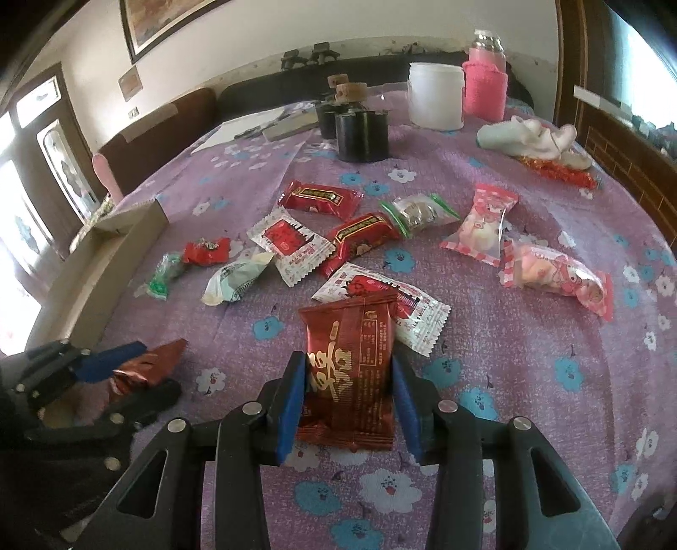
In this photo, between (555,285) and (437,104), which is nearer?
(555,285)

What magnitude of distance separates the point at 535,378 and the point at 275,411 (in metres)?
0.128

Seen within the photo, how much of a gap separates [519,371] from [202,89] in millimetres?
2197

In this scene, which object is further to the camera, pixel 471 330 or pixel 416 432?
pixel 471 330

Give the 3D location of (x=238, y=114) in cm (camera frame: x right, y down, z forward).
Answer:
(-67.2, -110.0, 124.6)

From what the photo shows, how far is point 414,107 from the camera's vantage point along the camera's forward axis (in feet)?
1.021

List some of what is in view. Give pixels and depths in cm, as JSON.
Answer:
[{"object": "black label", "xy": [321, 195], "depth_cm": 20.7}]

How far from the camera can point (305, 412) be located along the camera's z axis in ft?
0.350

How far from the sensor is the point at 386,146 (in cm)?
25.1

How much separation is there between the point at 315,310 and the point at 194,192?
0.305 m

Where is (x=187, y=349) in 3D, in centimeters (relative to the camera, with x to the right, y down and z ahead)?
(-10.6, 4.0, 14.8)

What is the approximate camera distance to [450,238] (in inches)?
6.55

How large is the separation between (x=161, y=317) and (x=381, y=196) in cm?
21.1

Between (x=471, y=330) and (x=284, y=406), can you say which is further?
(x=471, y=330)

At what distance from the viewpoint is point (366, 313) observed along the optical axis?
117 millimetres

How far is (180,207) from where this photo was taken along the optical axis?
0.920 feet

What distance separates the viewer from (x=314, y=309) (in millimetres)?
124

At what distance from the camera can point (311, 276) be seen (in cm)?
17.1
